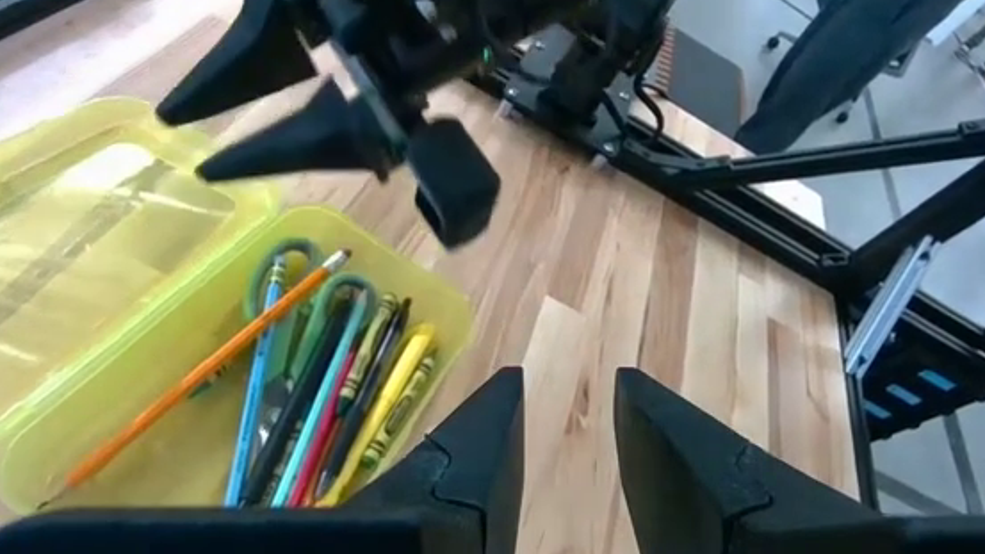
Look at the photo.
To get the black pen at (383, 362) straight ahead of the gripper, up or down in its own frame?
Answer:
down
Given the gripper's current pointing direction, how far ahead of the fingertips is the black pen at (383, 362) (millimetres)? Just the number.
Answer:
224
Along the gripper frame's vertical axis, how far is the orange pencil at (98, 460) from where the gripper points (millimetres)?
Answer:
down: 109
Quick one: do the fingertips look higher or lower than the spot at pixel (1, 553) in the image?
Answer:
higher
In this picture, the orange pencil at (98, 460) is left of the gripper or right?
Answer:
left
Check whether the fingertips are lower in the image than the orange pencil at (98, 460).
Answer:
no
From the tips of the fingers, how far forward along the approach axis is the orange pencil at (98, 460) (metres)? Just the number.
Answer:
0.130
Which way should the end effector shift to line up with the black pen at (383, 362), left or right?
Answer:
left
